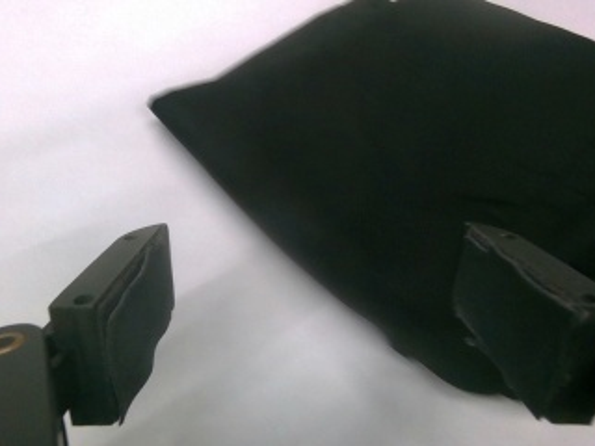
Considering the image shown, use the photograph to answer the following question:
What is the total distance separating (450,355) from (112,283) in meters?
0.096

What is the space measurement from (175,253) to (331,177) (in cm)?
6.5

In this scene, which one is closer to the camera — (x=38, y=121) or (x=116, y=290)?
(x=116, y=290)

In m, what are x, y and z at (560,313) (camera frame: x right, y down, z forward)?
(0.044, 0.015, 0.070)

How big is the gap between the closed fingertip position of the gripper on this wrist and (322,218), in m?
0.031

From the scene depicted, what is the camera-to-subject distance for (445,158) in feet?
0.575

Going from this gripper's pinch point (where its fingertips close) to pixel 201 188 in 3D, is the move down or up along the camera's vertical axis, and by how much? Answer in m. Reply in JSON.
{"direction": "up", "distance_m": 0.020}

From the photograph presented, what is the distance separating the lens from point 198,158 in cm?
15.0

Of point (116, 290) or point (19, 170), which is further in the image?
point (19, 170)

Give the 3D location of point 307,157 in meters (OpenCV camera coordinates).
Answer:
(0.004, -0.026, 0.160)

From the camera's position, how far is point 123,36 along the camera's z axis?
6.67 inches

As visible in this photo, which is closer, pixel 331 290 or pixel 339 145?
pixel 331 290

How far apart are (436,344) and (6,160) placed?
15.4cm

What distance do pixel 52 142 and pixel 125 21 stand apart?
0.069 m

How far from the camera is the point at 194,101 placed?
160 mm

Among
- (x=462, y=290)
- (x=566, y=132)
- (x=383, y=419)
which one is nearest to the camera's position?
(x=462, y=290)

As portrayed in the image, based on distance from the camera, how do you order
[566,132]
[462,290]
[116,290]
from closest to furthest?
[116,290], [462,290], [566,132]

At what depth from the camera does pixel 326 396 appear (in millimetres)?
124

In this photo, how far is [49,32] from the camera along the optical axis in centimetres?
16.3

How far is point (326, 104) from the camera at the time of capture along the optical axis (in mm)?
174

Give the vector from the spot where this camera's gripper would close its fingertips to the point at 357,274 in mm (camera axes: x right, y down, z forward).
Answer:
(17, 9, 18)

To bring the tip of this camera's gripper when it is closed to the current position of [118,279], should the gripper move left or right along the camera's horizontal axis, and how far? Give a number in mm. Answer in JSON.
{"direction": "left", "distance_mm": 35}

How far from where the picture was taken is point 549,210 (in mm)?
174

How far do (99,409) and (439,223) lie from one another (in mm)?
129

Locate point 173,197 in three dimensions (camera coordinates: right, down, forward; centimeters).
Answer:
(-4.4, -0.9, 14.1)

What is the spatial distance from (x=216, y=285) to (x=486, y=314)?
0.261 feet

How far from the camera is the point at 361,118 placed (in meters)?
0.175
